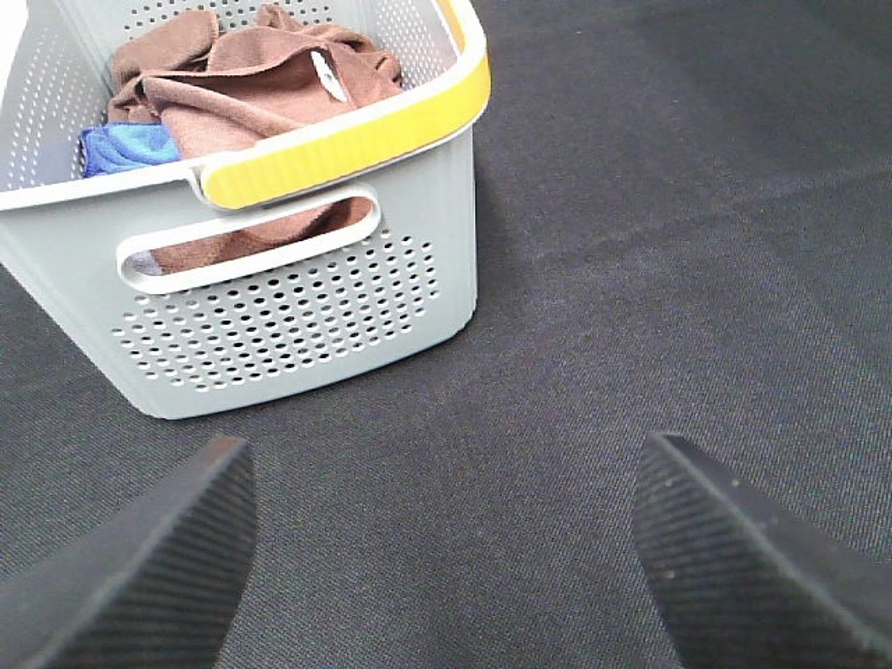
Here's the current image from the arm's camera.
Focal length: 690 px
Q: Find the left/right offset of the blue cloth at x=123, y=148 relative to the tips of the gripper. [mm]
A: Left 217 mm.
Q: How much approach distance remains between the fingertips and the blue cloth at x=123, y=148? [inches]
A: Roughly 15.4 in.
